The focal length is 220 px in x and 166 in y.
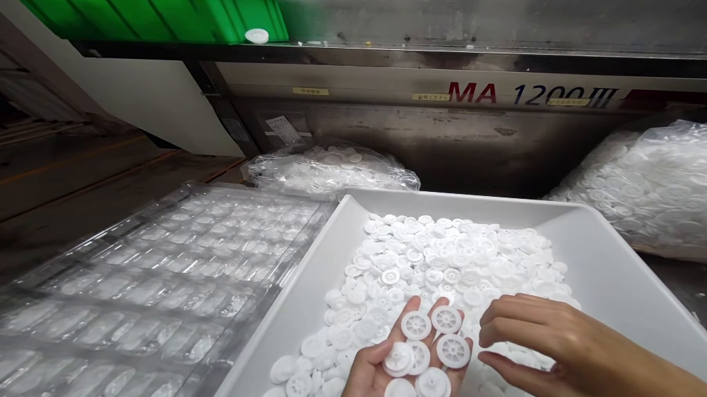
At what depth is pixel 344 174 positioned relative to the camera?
45.0cm

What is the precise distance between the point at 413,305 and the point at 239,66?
2.117ft

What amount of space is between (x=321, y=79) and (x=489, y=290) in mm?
575

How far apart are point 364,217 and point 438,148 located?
0.947 feet

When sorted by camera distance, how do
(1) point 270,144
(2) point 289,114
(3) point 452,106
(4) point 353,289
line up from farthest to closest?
(1) point 270,144
(2) point 289,114
(3) point 452,106
(4) point 353,289

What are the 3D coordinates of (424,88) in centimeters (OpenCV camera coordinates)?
(14.0, -29.4, 41.0)

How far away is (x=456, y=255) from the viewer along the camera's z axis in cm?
34.2

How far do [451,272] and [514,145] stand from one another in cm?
40.3

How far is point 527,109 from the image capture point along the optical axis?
38.0 cm

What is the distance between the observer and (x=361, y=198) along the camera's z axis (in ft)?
1.551

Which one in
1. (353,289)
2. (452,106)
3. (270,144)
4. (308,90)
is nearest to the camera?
(353,289)

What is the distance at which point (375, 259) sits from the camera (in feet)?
1.265

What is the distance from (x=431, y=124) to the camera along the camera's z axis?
45.4cm

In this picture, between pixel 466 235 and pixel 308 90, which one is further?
pixel 308 90

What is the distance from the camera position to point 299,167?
1.613ft

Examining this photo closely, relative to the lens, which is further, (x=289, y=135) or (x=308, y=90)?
(x=289, y=135)

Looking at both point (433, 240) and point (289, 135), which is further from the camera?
point (289, 135)

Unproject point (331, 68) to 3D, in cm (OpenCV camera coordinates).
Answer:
(-4.0, -33.8, 43.9)

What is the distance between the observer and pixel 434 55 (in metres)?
0.562

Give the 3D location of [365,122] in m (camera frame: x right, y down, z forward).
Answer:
(0.030, -0.228, 0.496)

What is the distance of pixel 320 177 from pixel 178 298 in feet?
0.994

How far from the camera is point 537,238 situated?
0.371 m

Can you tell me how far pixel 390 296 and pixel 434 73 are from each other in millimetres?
529
